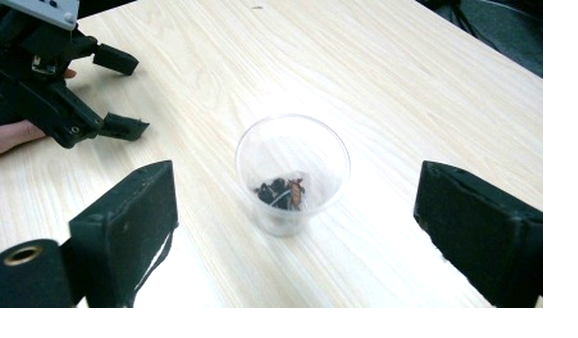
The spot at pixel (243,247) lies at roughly 23.3 centimetres from the camera.
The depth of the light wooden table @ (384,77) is 34.0 centimetres.
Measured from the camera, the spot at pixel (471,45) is 37.7 centimetres away.
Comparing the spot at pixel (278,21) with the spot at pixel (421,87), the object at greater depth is the spot at pixel (278,21).
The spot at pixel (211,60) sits 34.4 centimetres from the camera.
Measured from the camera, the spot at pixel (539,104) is 32.7 centimetres away.
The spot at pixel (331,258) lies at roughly 23.1 centimetres from the camera.
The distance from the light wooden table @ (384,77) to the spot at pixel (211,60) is 21.4 centimetres.
